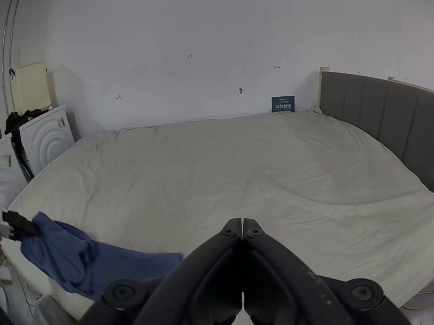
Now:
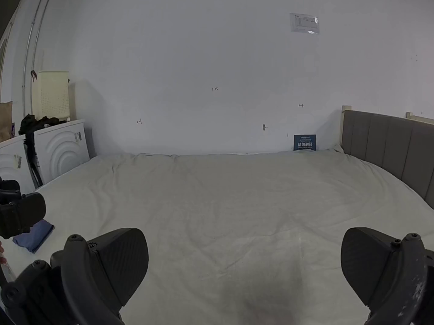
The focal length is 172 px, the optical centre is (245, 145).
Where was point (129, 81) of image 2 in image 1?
[105, 59]
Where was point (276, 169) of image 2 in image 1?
[251, 130]
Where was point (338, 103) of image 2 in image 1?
[316, 65]
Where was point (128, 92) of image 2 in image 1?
[105, 70]
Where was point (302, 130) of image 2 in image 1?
[279, 92]
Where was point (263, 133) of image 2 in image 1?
[240, 97]
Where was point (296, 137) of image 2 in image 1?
[274, 99]
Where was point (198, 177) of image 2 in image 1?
[176, 143]
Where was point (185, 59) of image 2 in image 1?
[158, 30]
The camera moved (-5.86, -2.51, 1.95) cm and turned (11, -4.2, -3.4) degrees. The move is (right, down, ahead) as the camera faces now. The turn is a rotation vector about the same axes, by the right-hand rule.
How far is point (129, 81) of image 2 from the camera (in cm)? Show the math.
Same point in image 1: (105, 59)
Lens distortion: too large to triangulate
Depth by eye: about 111.8 cm
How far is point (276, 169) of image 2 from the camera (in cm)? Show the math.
Same point in image 1: (251, 130)
Lens distortion: small
Corrected for the turn = (251, 130) rotated by (-11, 4.2, 3.4) degrees = (264, 164)
Shift in x = 264 - 276 = -12 px
Pixels from centre = 264 - 245 = 19 px
Depth = (focal length * move right - pixels from centre * move ahead) / shift = (172 * (-5.86) - 19 * 1.95) / (-12) = (-1007.92 - 37.05) / (-12) = -1044.97 / (-12) = 87.1 cm
